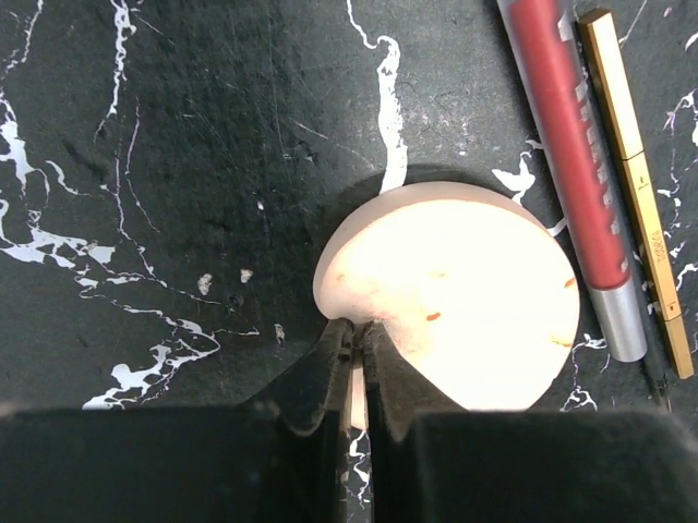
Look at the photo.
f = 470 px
As seen in the photo, which lies farther from the camera: the spot at (521,88) or the spot at (695,195)?
[a] the spot at (521,88) [b] the spot at (695,195)
b
The spot at (62,116) — depth?
[a] 5.0 centimeters [b] 23.2 centimeters [c] 10.8 centimeters
c
Which is nearest the camera out of the spot at (362,477) and the spot at (671,187)?
[a] the spot at (671,187) [b] the spot at (362,477)
a
Looking at this photo, what's the depth of the spot at (569,257)?
[a] 15.0 centimeters [b] 4.1 centimeters [c] 7.9 centimeters [d] 2.2 centimeters
a
So how far away from us is the spot at (116,120) in this picture?
[a] 3.1 centimeters [b] 5.9 centimeters [c] 11.0 centimeters [d] 20.7 centimeters
c
